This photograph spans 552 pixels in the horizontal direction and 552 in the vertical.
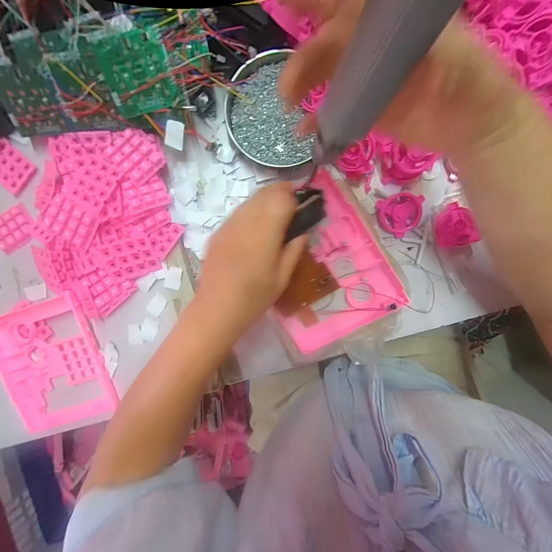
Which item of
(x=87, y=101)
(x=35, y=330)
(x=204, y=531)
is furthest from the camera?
(x=35, y=330)

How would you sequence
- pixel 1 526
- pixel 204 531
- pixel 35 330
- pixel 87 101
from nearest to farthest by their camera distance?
pixel 204 531
pixel 87 101
pixel 35 330
pixel 1 526

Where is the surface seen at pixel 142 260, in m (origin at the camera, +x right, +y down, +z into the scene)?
(-0.169, -0.020, 0.315)

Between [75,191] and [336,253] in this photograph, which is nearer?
[336,253]

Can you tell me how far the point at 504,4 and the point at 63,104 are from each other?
0.478 m

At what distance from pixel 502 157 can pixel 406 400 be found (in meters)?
0.222

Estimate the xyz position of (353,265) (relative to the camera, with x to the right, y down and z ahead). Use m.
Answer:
(0.083, -0.011, 0.268)

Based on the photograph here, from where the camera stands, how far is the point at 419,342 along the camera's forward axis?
0.389 meters

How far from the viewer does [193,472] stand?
26.1 centimetres

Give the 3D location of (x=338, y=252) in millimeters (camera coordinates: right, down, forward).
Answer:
(67, -26, 267)

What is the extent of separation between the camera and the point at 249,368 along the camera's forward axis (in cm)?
34.3

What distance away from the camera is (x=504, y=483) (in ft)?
0.550

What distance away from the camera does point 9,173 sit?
331 mm

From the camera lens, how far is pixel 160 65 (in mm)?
268

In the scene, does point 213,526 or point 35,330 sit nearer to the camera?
point 213,526

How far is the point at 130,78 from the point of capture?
0.891 feet

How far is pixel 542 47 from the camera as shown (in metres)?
0.249

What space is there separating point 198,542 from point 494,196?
34.3 cm

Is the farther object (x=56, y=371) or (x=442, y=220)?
(x=56, y=371)

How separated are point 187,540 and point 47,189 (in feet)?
1.255

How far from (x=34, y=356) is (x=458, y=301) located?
0.573 m

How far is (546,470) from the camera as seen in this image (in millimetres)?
166

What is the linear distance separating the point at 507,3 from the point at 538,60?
2.46 inches
